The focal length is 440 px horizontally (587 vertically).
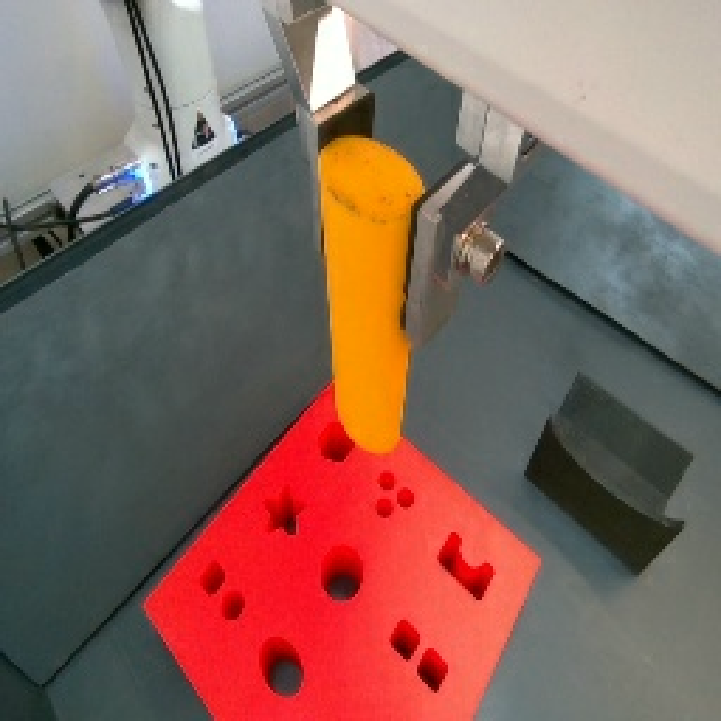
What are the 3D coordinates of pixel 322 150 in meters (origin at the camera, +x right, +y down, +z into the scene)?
(-0.009, -0.049, 0.134)

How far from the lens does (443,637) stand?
33.5cm

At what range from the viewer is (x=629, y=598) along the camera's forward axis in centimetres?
39.9

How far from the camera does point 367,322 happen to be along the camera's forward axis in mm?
142

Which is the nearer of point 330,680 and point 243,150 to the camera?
point 330,680

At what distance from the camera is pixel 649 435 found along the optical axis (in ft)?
1.472

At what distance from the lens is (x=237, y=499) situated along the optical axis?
1.286 ft

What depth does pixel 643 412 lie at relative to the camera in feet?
1.650

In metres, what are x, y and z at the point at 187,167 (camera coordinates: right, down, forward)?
(-0.222, -0.198, 0.590)

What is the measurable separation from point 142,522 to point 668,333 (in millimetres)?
609

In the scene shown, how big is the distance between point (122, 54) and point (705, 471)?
75.4cm

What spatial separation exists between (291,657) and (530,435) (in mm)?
305

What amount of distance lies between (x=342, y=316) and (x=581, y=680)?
0.360 m

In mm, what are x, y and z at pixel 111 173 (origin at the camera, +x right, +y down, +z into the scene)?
(-341, -202, 619)

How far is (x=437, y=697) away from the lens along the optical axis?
0.315 metres

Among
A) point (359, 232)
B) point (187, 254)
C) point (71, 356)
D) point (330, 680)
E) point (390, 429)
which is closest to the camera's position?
point (359, 232)

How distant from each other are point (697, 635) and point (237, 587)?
39.8 cm

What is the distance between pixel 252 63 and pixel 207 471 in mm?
820

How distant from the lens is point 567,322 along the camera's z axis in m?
0.574

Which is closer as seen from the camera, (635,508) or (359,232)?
(359,232)

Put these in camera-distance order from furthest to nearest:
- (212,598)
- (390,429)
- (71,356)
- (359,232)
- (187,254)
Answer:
1. (187,254)
2. (71,356)
3. (212,598)
4. (390,429)
5. (359,232)

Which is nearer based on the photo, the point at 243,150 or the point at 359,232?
the point at 359,232

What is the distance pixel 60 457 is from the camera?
36.8cm
